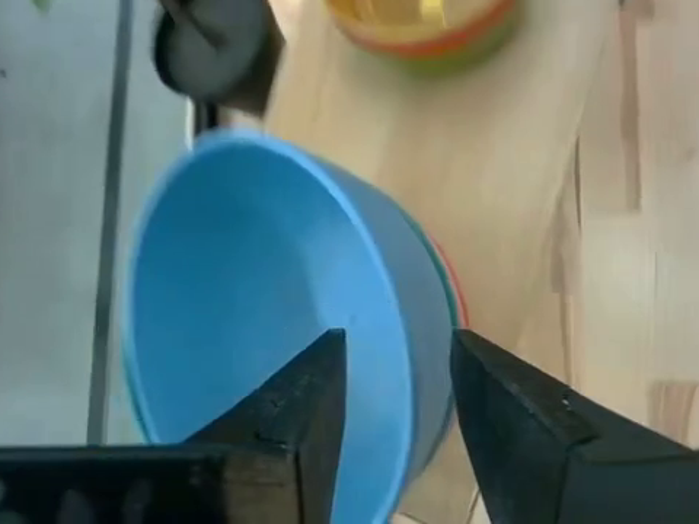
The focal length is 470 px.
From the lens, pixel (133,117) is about 1.71 metres away.
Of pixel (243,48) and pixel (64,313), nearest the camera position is pixel (243,48).
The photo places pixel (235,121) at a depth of 0.51 metres.
